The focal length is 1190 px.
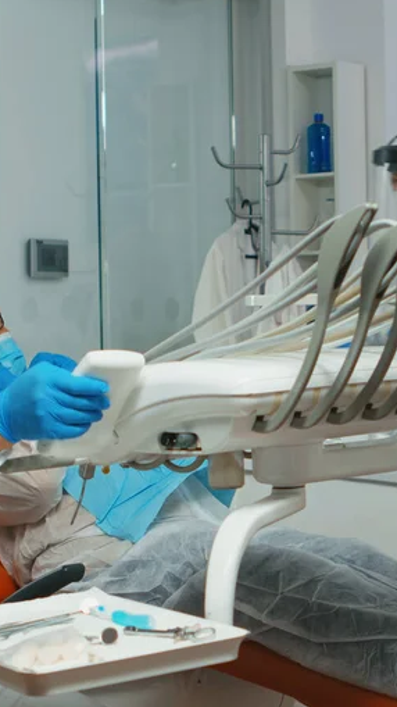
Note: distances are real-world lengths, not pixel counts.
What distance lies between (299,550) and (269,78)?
11.7 ft

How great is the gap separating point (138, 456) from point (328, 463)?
231 millimetres

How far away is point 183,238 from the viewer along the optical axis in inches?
190

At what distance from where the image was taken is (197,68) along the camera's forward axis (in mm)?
4826

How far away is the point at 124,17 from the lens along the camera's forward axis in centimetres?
452

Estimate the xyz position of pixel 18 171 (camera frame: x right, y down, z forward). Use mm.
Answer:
(-633, -640, 4190)

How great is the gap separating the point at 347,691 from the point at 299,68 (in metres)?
3.66

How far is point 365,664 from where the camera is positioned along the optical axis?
1.53 meters

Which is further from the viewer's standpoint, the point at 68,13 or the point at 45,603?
the point at 68,13

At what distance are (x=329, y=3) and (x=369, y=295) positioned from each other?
13.1 ft

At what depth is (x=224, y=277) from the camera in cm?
470

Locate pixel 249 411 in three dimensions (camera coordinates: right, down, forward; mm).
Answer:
(53, 61, 1247)

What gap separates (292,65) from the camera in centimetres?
486

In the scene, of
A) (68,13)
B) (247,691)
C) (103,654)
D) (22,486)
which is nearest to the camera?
(103,654)

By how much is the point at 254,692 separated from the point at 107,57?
10.4ft

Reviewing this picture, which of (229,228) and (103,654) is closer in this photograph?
(103,654)

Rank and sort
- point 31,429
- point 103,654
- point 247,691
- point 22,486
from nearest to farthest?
point 103,654 → point 31,429 → point 247,691 → point 22,486

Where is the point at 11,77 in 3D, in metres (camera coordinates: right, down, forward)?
(-0.66, -0.97, 4.17)

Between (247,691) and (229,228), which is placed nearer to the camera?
(247,691)

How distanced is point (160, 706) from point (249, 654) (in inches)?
5.7

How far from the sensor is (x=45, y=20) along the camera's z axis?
427 cm

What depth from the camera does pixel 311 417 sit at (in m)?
1.29

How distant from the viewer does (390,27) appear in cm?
473
